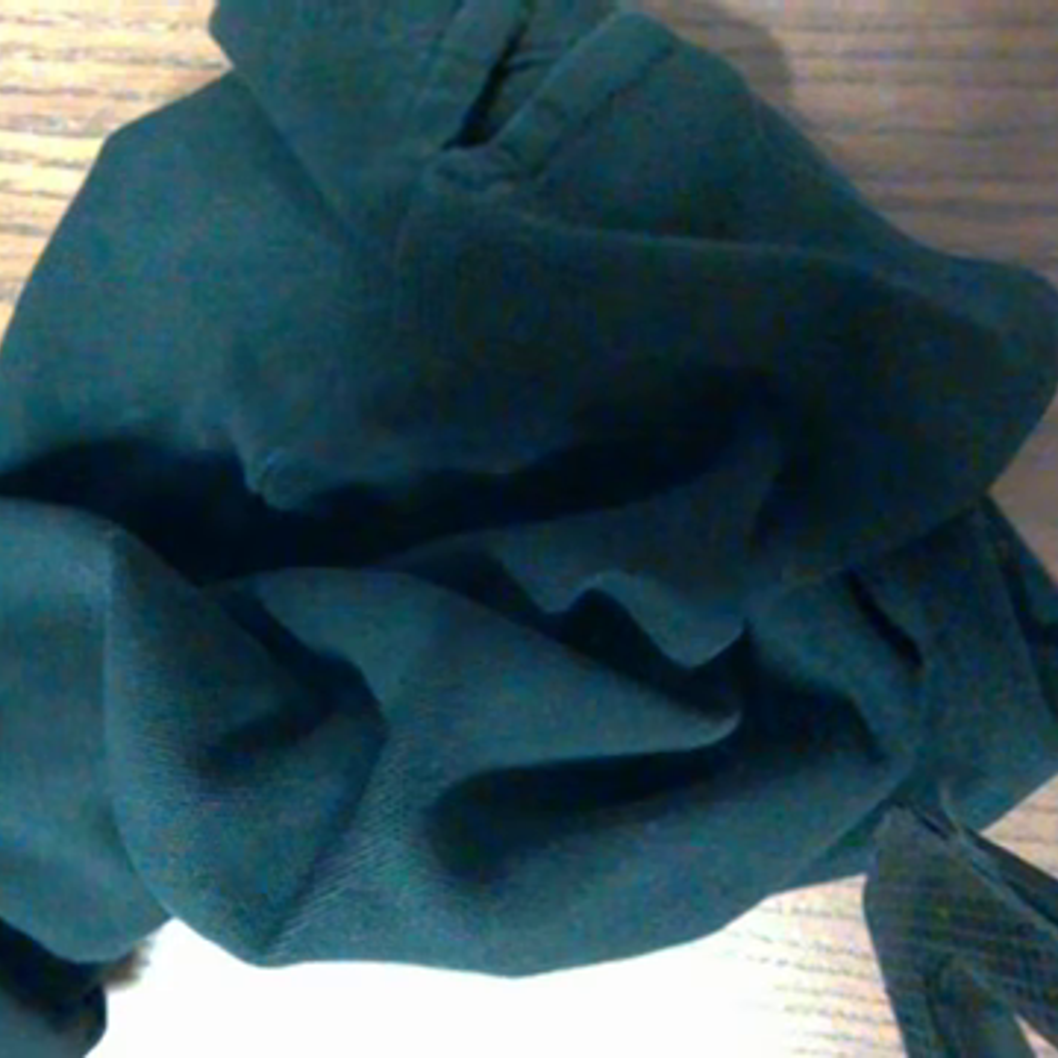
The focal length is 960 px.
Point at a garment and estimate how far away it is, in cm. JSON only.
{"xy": [445, 612], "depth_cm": 13.6}
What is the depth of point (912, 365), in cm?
13.0
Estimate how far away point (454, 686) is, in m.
0.13
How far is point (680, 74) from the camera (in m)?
0.14
